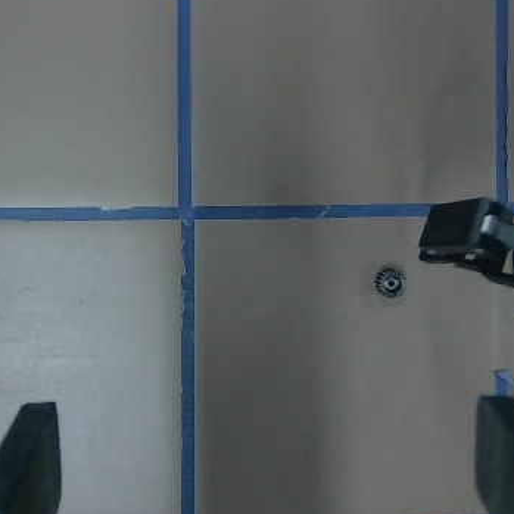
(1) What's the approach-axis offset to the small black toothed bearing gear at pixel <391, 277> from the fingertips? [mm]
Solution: 350
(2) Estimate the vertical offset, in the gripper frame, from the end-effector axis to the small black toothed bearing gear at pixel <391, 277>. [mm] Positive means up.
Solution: -64
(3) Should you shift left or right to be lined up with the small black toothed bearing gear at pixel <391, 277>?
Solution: right
